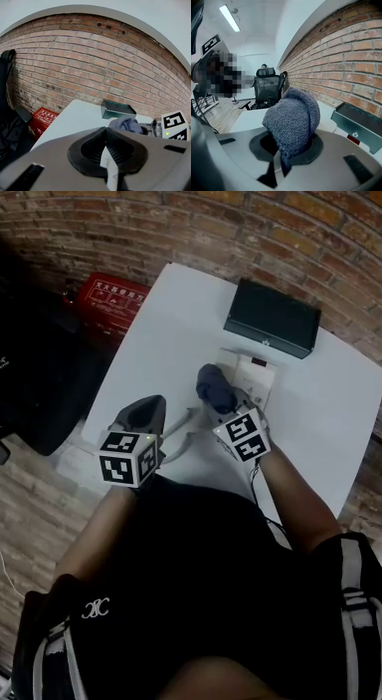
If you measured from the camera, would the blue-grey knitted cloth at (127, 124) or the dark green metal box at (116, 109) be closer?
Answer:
the blue-grey knitted cloth
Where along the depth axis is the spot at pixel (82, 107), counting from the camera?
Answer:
roughly 49.4 centimetres
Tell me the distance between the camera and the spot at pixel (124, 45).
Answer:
roughly 38.8 centimetres
